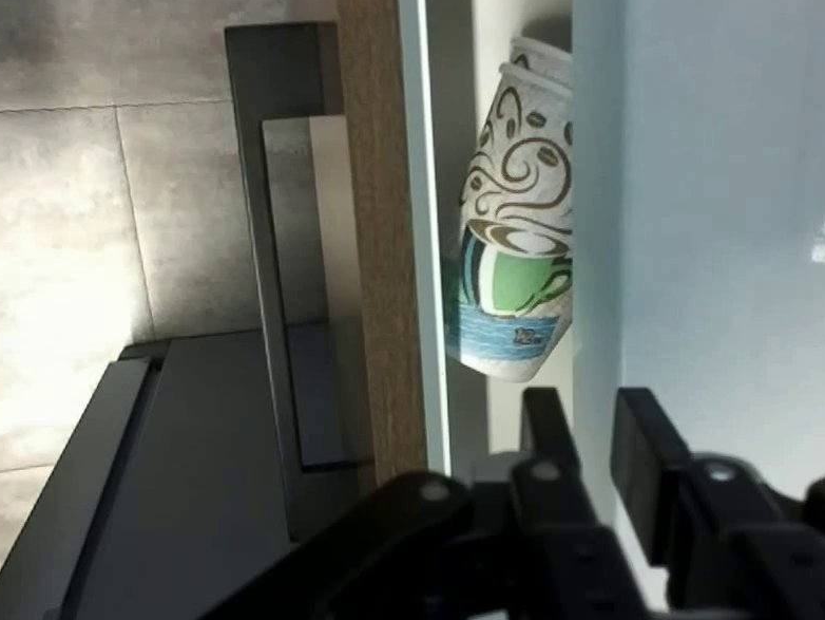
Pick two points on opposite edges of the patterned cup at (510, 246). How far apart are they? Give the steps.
True size ≈ 12.3 cm
Edge pixels: (506, 379), (516, 65)
Size in the image = sqrt((516 - 506)^2 + (379 - 65)^2) = 314 px
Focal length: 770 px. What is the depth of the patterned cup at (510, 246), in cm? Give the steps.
Depth = focal length * true size / size in the image = 770 * 12.3 / 314 = 30.2 cm
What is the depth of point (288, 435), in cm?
37.5
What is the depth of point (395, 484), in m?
0.122
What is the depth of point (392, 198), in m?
0.267
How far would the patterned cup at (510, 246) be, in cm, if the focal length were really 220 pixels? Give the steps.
Depth = focal length * true size / size in the image = 220 * 12.3 / 314 = 8.6 cm
